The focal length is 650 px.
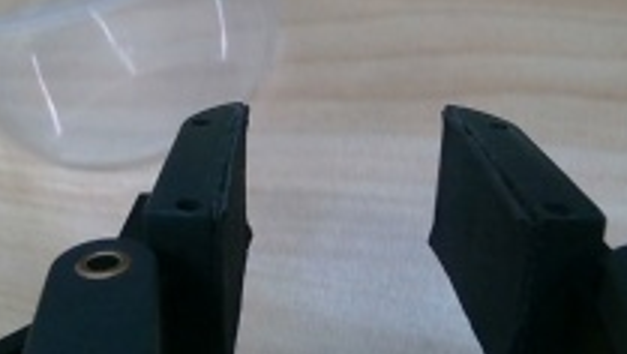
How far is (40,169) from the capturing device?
171 mm

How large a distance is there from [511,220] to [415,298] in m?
0.07

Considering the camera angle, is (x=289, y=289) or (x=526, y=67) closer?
(x=289, y=289)

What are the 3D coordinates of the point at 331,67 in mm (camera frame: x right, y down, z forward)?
(5, -31, 182)

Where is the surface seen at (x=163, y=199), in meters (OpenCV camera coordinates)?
(-0.017, 0.003, 0.075)

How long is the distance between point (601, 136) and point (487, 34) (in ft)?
0.14

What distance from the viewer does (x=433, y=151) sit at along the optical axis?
16.5cm

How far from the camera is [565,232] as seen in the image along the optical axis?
7.2 centimetres

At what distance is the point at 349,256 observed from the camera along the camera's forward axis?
0.15m

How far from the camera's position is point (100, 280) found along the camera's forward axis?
0.217ft

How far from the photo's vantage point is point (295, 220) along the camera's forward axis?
15.8 cm

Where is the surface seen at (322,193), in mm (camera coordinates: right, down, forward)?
(2, 4, 161)

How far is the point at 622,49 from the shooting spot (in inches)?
7.01

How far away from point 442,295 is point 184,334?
8.2cm

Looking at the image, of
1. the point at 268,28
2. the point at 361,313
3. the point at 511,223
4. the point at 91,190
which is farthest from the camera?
the point at 268,28

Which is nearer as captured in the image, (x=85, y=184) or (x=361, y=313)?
(x=361, y=313)

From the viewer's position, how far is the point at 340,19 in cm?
19.2

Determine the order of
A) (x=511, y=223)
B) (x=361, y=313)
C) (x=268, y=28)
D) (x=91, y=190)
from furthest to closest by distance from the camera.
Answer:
1. (x=268, y=28)
2. (x=91, y=190)
3. (x=361, y=313)
4. (x=511, y=223)

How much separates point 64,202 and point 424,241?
0.295 feet

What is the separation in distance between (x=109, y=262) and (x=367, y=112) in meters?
0.11

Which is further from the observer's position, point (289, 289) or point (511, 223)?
point (289, 289)

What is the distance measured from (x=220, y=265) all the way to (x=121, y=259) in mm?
11

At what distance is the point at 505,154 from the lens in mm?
85
